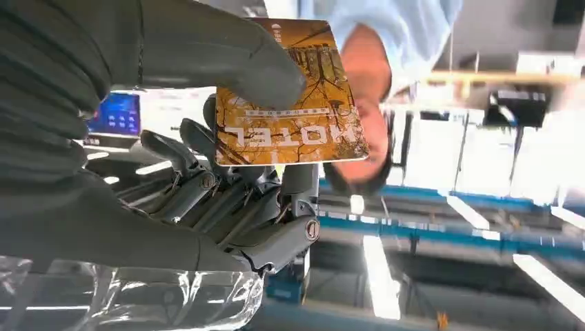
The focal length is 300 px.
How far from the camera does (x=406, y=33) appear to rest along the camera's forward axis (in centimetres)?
67.2

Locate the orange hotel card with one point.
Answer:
(301, 129)

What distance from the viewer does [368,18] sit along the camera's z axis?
673mm

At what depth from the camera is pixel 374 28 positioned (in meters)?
0.678

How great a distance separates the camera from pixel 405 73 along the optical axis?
72.5 cm

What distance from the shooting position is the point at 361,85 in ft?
2.356

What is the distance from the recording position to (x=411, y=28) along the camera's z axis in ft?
2.195

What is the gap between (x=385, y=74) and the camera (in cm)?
70.8

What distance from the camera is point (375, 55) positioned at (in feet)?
2.267
